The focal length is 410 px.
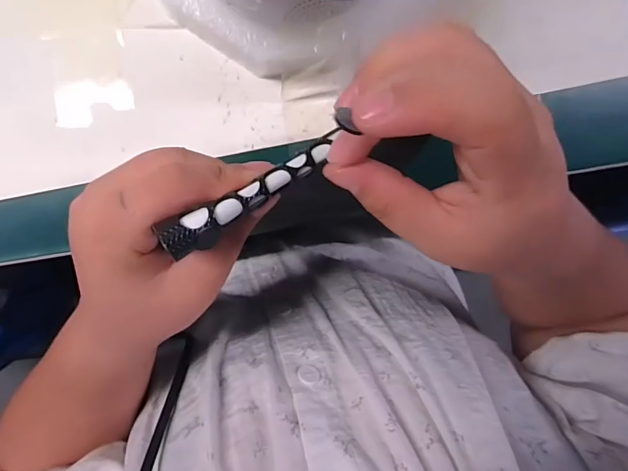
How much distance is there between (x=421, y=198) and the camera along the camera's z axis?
0.510 feet

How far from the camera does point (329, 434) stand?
209 millimetres

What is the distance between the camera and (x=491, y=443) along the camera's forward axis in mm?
191

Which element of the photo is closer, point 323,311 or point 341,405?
point 341,405

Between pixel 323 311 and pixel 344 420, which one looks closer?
pixel 344 420

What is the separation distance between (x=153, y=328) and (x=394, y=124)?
0.132 metres

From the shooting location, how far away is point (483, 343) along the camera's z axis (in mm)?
273

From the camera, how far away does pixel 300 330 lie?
276 millimetres

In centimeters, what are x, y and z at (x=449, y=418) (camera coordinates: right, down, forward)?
(6.7, 9.1, 20.6)

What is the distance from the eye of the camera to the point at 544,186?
0.133 m

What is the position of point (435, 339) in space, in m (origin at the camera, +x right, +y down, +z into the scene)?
(0.072, 0.062, 0.248)

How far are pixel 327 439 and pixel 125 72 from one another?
233 mm

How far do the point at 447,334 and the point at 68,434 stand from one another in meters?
0.235

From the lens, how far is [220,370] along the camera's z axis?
0.818 ft

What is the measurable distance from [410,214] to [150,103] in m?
0.178

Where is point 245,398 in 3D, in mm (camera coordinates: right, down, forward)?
(-38, 90, 226)

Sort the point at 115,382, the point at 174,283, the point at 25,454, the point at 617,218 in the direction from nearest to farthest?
1. the point at 174,283
2. the point at 115,382
3. the point at 25,454
4. the point at 617,218

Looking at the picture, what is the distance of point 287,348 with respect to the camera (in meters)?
0.252

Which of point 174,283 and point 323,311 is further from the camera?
point 323,311

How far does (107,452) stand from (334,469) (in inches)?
5.90

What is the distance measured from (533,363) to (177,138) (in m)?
0.271

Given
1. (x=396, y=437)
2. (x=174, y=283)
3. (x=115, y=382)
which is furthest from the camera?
(x=115, y=382)

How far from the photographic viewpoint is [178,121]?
248 mm
